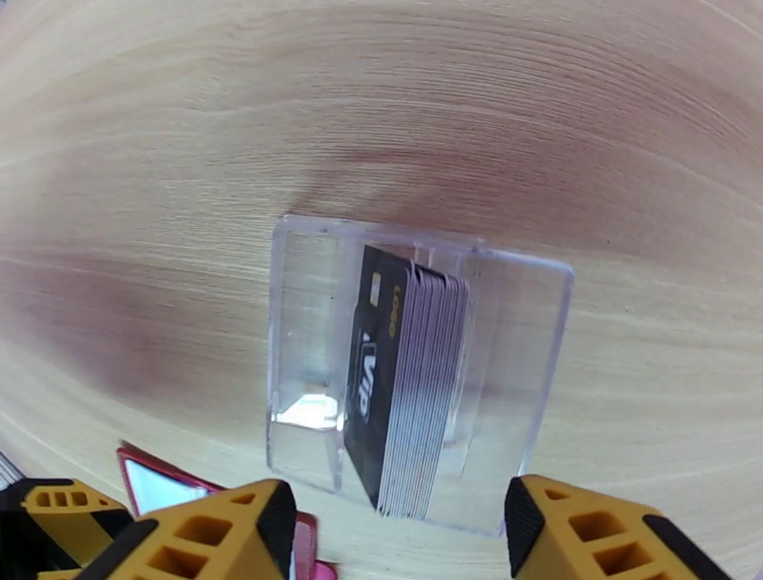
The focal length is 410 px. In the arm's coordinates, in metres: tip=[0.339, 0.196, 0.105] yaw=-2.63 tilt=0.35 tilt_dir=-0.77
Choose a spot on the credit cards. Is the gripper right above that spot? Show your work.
Credit cards: at (405, 382)
Spot straight below the gripper: (414, 443)
Gap right in the image ≈ -0.003 m
Gap up in the image ≈ 0.021 m
Image right, in the arm's axes = (cos(yaw), sin(yaw)) = (cos(-2.63), sin(-2.63)) = (-0.872, -0.490)
Image up, in the arm's axes = (-sin(yaw), cos(yaw)) = (0.490, -0.872)
Move = gap right * image right + gap up * image up = -0.003 * (-0.872, -0.490) + 0.021 * (0.490, -0.872) = (0.013, -0.017) m
Goal = tip + move = (0.339, 0.196) + (0.013, -0.017) = (0.352, 0.179) m
Distance to move = sqrt(0.013^2 + (-0.017)^2) = 0.021 m
Lined up (within 0.02 m)? 0.021 >= 0.02, so no
